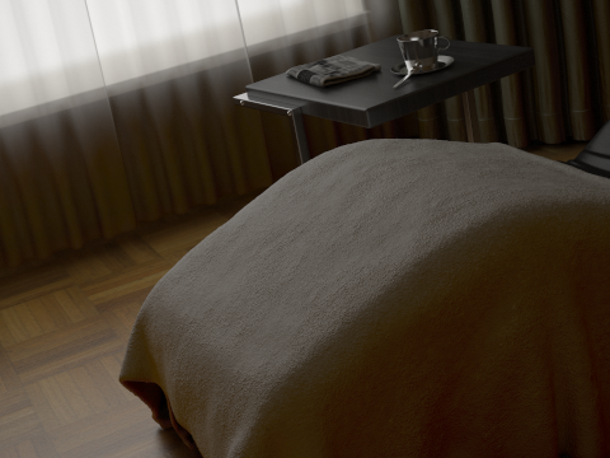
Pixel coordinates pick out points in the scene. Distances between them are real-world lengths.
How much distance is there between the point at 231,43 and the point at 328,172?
4.61 ft

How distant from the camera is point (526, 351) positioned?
177 centimetres

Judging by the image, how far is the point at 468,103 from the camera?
2.92m

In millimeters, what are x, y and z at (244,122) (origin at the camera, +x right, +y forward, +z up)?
(-190, 3506, 333)

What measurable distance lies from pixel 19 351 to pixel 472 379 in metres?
1.46

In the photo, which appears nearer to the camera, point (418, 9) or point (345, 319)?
point (345, 319)

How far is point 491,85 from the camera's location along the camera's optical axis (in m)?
3.53

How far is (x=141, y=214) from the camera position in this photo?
3477 mm

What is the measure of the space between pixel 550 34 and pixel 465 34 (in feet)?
0.86

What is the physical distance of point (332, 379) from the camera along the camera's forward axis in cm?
166

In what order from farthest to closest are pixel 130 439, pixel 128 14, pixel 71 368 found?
pixel 128 14, pixel 71 368, pixel 130 439

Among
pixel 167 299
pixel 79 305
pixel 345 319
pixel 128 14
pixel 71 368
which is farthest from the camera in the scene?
pixel 128 14

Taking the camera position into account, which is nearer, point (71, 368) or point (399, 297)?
point (399, 297)

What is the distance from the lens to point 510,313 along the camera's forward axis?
5.74ft

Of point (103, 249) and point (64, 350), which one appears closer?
point (64, 350)

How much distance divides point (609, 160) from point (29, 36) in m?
1.66

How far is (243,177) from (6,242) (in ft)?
2.48

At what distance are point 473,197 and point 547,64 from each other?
1723mm

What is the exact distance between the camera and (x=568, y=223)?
1.78 meters

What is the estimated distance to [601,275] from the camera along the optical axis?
1822 millimetres

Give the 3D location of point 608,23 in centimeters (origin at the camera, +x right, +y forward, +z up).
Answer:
(90, 336, 61)

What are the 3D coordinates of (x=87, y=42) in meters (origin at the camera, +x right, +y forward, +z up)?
(-0.63, 3.22, 0.54)

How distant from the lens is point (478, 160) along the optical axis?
82.0 inches
